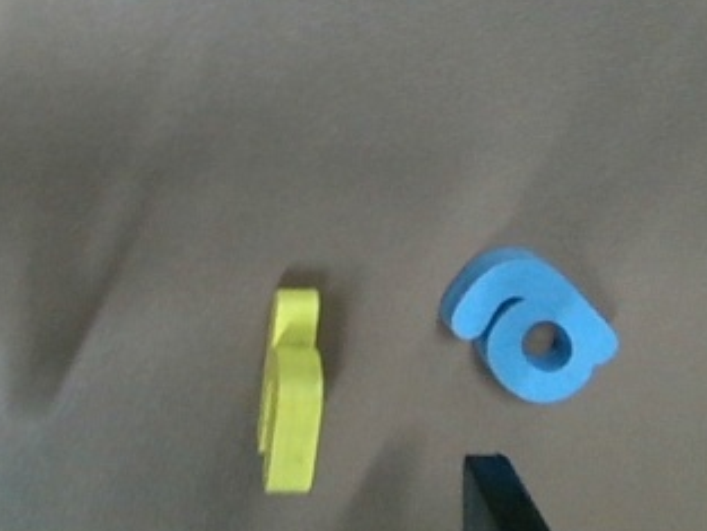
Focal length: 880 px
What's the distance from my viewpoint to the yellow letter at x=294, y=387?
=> It's about 0.158 m away.
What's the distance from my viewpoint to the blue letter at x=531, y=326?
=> It's about 0.181 m away.
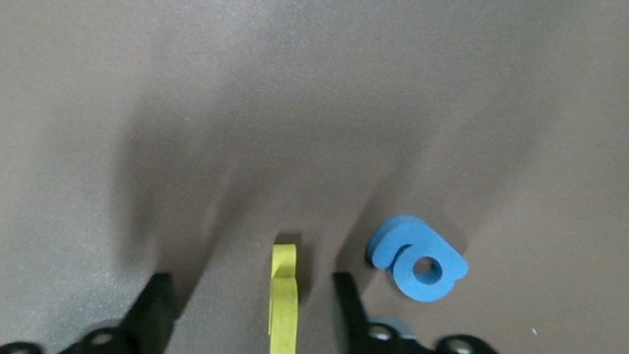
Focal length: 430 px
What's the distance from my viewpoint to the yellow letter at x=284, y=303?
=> It's about 0.136 m away.
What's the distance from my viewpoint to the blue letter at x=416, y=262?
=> It's about 0.157 m away.
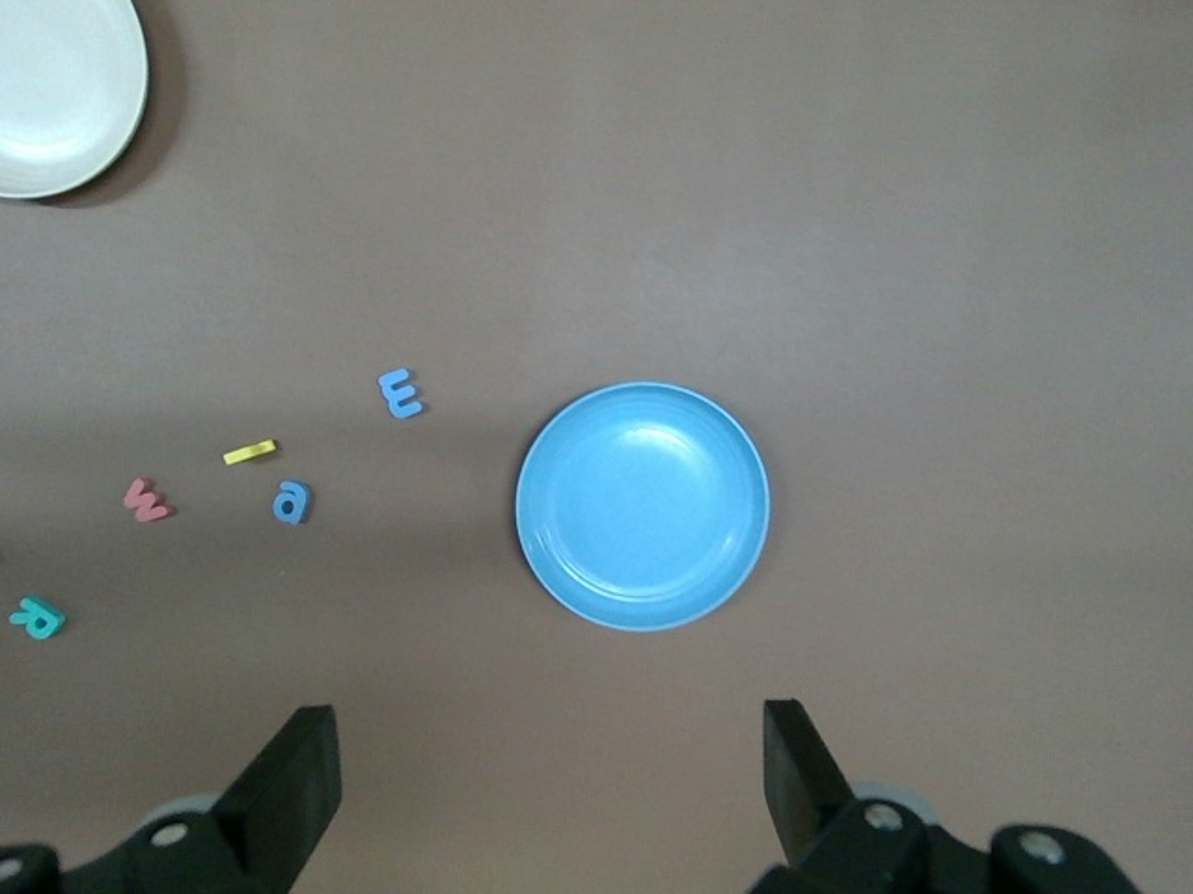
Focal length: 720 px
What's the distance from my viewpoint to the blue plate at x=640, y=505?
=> It's about 0.579 m away.
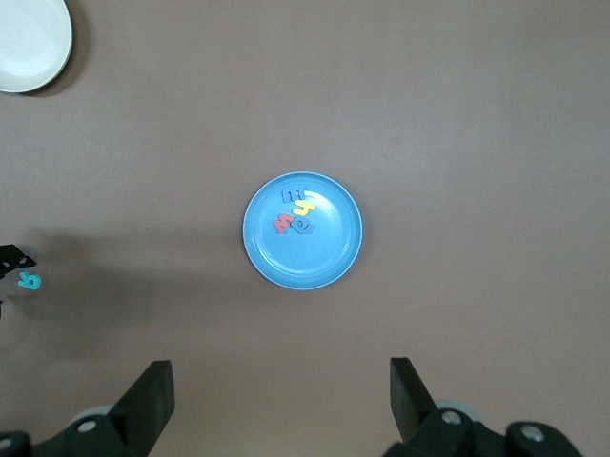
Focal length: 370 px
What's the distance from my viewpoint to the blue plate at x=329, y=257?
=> It's about 0.630 m away.
